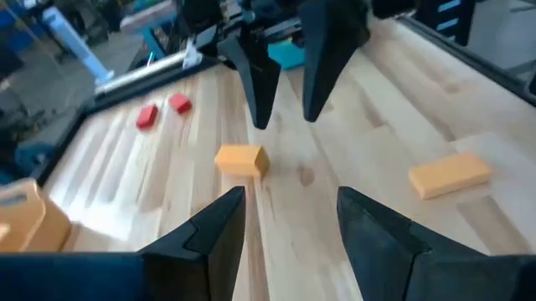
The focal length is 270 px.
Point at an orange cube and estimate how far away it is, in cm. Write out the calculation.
Location: (241, 159)
Endpoints: (216, 157), (268, 162)
Span in the image = √((268 - 216)² + (162 - 157)²) = 52 px
Actual span ≈ 6.6 cm
Depth = focal length × actual span / span in the image = 270 × 6.6 / 52 = 34.3 cm
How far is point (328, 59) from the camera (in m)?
0.184
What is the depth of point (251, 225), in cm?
29.6
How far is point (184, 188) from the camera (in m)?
0.373
